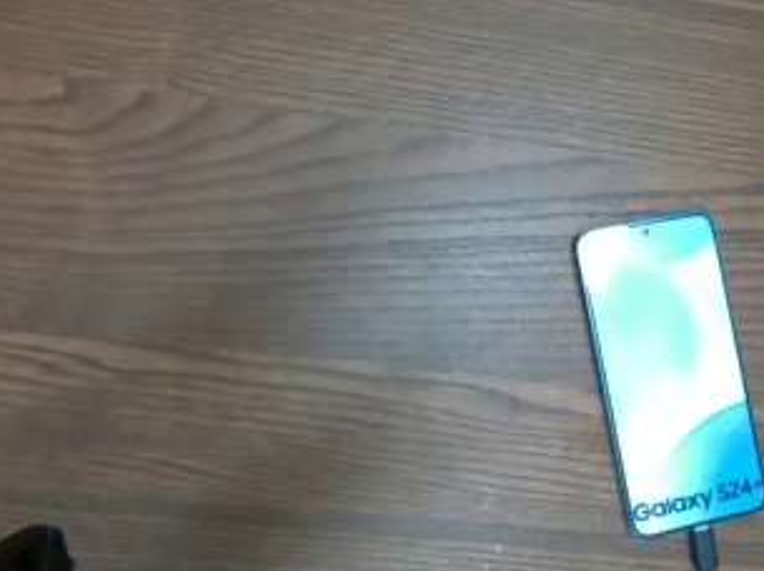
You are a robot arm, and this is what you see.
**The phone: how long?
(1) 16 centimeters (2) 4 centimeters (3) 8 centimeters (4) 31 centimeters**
(1)

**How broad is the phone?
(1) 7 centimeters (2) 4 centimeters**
(1)

